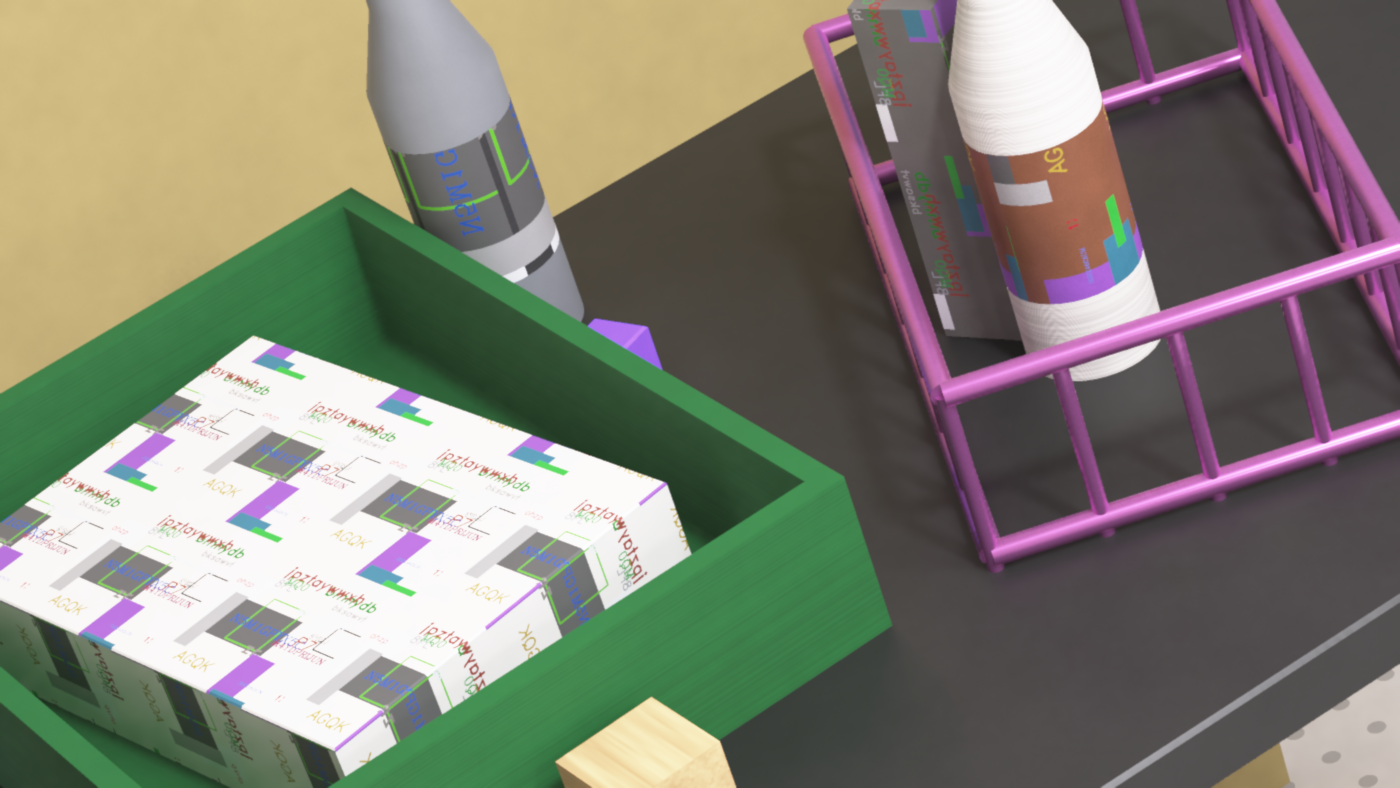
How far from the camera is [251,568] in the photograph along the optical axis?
1921mm

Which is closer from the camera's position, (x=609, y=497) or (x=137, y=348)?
(x=609, y=497)

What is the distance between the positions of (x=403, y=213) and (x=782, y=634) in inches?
29.89

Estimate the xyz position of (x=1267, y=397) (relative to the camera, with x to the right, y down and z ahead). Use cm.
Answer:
(23.5, 0.1, 192.2)

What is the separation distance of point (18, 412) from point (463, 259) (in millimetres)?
210

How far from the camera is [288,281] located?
2.120 metres

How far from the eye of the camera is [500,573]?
186.6cm

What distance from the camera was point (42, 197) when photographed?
7.951 feet

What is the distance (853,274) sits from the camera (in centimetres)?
209.5

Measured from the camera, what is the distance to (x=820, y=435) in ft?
6.540

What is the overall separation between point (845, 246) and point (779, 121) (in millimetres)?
133

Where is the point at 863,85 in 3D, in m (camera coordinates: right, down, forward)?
(0.079, -0.149, 2.236)

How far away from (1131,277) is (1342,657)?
239 millimetres

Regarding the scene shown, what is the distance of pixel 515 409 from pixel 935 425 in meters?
0.214

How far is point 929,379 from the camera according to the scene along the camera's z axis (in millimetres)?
1836

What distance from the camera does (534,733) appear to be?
178.1 cm

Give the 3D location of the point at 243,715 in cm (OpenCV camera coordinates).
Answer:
(-18.1, 12.8, 184.2)

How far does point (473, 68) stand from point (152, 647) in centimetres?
31.6

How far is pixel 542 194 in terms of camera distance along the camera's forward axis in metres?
2.100

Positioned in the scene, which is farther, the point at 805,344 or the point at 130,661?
the point at 805,344
